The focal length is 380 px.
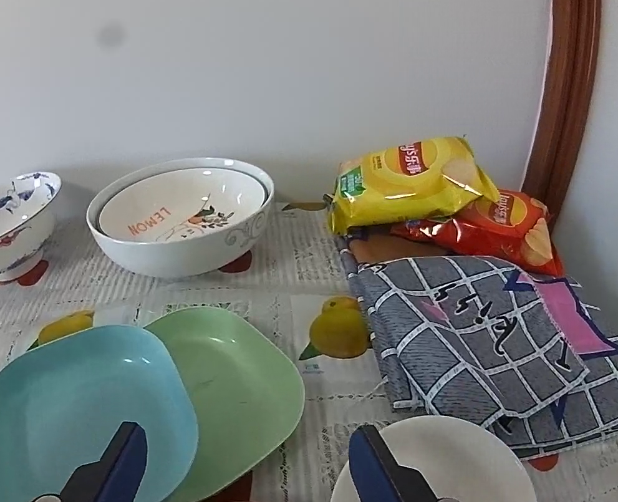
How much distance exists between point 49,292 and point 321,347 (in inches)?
11.52

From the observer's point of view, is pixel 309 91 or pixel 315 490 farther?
pixel 309 91

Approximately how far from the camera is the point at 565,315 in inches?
12.09

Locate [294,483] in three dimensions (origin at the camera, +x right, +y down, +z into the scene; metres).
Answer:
(-0.005, 0.147, 0.213)

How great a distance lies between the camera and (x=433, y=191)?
0.381 meters

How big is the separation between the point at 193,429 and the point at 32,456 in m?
0.120

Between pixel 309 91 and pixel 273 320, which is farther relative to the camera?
pixel 309 91

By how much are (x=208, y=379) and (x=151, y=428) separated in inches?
3.23

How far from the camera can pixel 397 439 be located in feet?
0.626

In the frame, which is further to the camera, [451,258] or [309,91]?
[309,91]

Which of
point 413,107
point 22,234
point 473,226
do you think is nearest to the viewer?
point 22,234

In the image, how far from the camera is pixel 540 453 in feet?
0.752

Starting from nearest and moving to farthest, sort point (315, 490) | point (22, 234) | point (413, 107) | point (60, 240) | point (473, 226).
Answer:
point (315, 490) → point (22, 234) → point (473, 226) → point (60, 240) → point (413, 107)

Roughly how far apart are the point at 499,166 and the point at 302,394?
1.655 ft

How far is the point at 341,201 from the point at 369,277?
11.7 cm

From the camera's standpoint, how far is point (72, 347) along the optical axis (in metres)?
0.224

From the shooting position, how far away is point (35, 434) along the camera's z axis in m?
0.184

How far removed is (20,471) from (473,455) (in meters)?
0.280

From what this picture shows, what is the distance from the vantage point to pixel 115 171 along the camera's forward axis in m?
0.466

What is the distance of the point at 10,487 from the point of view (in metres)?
0.140

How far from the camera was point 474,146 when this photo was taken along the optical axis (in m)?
0.533

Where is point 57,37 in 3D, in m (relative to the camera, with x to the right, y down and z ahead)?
(-0.289, -0.292, 0.353)

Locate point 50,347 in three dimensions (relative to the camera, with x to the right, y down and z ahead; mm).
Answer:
(-178, 60, 217)
